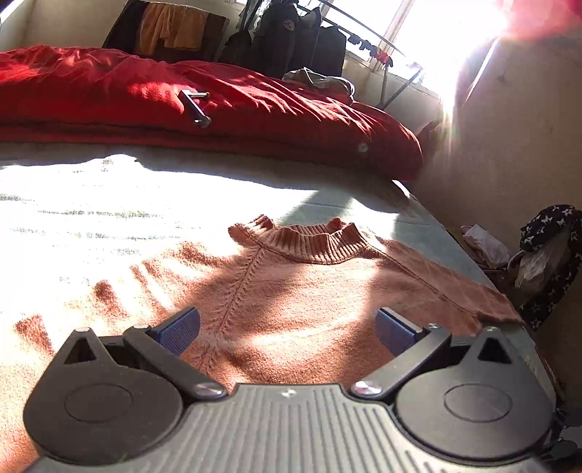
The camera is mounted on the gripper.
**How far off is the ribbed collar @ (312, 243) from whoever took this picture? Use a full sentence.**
Seen from the camera, the ribbed collar @ (312, 243) lies at a depth of 13.5 inches.

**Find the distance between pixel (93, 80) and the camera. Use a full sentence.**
Pixel (93, 80) appears at a camera distance of 13.3 inches.

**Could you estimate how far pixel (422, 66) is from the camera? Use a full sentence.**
In camera coordinates, pixel (422, 66) has a depth of 62.4 inches.

